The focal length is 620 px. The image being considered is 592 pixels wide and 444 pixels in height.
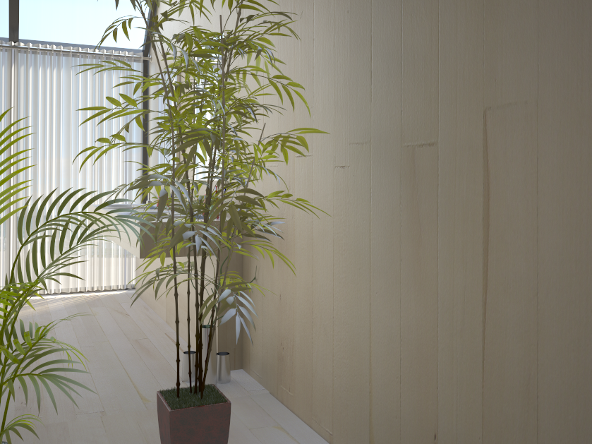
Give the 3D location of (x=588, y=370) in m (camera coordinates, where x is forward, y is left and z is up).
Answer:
(1.32, -0.60, -0.30)

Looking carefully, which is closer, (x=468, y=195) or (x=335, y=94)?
(x=468, y=195)

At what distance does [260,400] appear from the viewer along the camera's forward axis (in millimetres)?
2857

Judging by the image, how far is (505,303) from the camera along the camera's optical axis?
1.53 metres

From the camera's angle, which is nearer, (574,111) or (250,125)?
(574,111)

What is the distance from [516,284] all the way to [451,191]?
12.7 inches

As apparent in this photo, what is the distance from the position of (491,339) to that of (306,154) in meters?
1.20

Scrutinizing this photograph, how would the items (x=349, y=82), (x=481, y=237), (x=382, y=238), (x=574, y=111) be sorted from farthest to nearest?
(x=349, y=82) → (x=382, y=238) → (x=481, y=237) → (x=574, y=111)

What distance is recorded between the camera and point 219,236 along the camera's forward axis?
1.84 m

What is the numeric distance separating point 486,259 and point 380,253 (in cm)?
50

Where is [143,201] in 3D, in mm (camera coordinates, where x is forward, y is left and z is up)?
(5605, 1370, 186)

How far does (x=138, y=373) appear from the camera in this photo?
3.24 metres

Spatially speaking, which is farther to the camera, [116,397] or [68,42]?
[68,42]

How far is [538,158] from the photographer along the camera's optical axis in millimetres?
1414

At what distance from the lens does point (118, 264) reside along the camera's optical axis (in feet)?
17.9

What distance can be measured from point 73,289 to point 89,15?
11.3 meters

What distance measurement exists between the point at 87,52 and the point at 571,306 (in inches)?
189

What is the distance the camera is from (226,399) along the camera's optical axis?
6.87 feet

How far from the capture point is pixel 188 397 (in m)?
2.12

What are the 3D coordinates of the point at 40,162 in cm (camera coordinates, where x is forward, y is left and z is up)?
(517, 213, 50)

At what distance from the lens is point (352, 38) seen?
85.4 inches

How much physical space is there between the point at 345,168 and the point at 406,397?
31.5 inches

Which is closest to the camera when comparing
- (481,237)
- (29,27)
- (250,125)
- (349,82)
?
(481,237)
